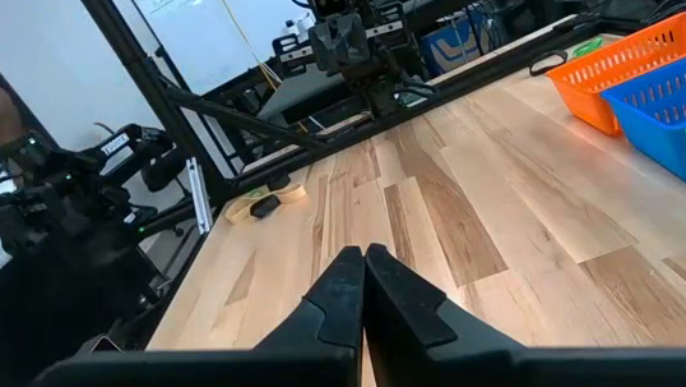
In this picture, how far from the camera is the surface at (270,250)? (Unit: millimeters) Somewhere near 551 mm.
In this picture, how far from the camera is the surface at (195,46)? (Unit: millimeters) Somewhere near 3271 mm.
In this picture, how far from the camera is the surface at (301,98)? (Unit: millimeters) Somewhere near 1112 mm.
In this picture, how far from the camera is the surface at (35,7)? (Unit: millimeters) Somewhere near 2070 mm.
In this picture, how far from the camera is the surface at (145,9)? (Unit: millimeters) Somewhere near 3152 mm.
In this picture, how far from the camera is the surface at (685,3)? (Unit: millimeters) Somewhere near 569 mm.
